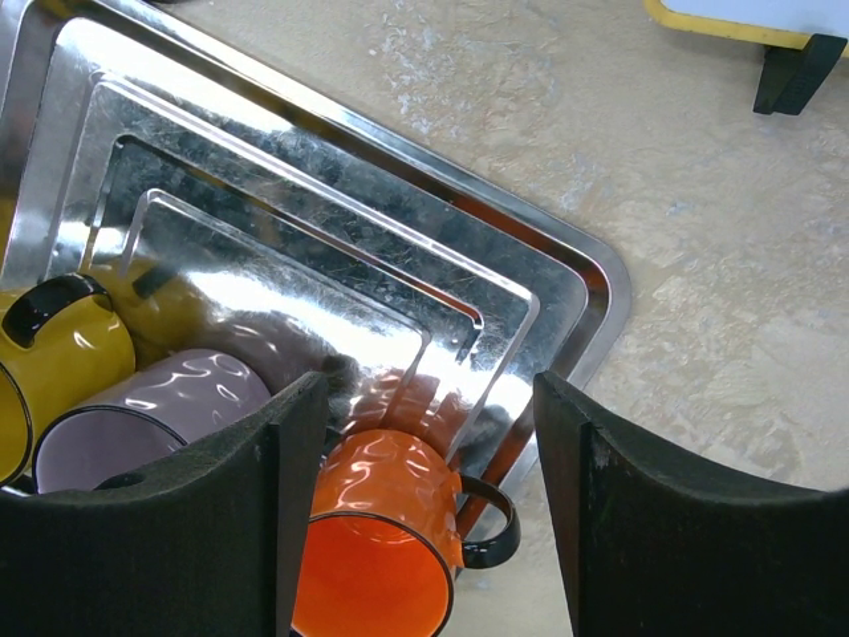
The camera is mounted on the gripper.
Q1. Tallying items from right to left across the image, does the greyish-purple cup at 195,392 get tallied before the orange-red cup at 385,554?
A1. no

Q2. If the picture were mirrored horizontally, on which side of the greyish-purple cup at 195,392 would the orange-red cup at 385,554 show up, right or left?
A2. left

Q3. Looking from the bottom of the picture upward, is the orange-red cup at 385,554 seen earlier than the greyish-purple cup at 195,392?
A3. yes

